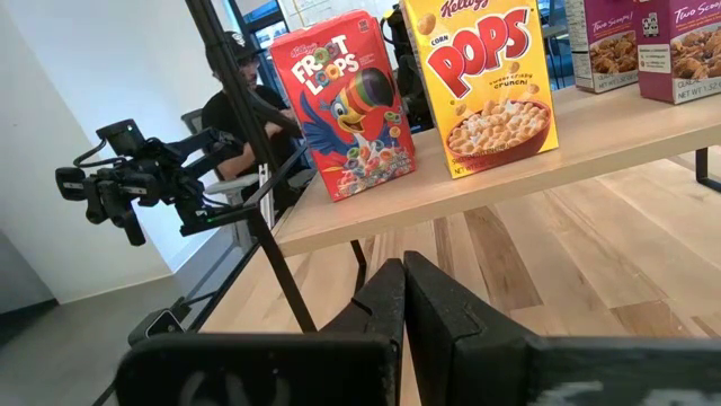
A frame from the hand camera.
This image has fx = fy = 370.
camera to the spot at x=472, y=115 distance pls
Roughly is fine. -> The depth is 23 cm.
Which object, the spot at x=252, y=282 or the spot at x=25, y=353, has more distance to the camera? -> Probably the spot at x=25, y=353.
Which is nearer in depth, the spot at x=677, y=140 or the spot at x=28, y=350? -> I'd say the spot at x=677, y=140.
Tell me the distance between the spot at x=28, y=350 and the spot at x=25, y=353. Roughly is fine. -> About 4 cm.
